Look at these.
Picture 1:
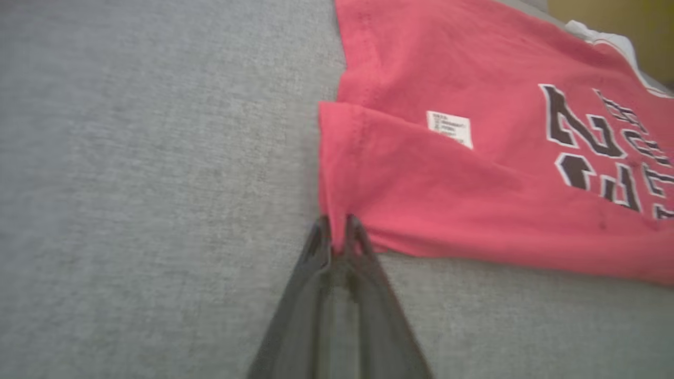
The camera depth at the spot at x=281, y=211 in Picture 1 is 98 millimetres.
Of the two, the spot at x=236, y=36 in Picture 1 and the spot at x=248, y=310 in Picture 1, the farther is the spot at x=236, y=36 in Picture 1.
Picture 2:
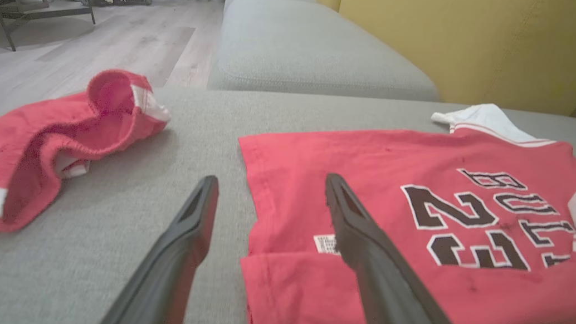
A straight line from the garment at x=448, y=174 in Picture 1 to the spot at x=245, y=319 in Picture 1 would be 100 millimetres long.
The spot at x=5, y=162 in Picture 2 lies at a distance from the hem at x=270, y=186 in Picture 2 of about 202 millimetres.
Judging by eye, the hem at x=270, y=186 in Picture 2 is 236 millimetres from the camera.
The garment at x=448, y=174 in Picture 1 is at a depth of 115 millimetres.
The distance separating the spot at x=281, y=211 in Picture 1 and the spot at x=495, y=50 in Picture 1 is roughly 188 millimetres.
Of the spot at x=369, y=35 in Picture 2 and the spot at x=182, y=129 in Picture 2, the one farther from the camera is the spot at x=369, y=35 in Picture 2.
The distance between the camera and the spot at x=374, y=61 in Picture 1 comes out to 130 millimetres.
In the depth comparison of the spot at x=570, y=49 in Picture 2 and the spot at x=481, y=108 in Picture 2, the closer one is the spot at x=481, y=108 in Picture 2.
